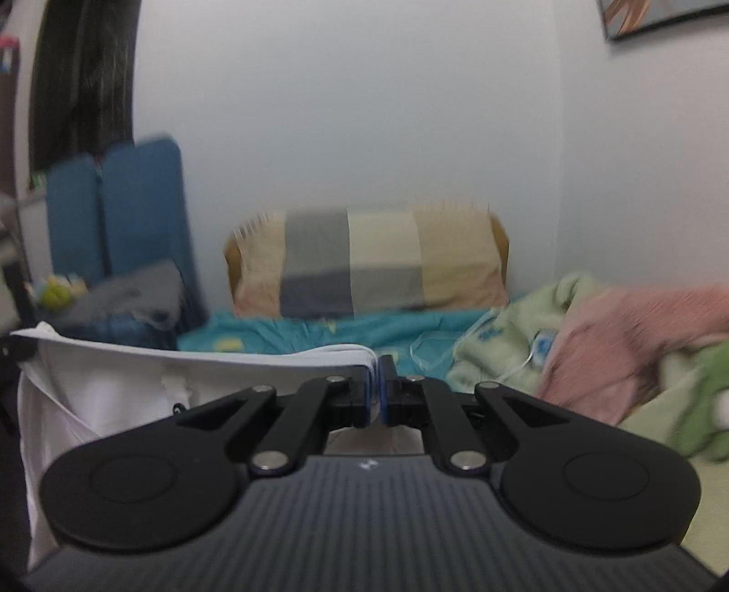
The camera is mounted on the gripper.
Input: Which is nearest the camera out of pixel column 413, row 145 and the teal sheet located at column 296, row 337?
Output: The teal sheet located at column 296, row 337.
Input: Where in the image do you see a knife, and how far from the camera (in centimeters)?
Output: I can't tell, because I don't see any knife.
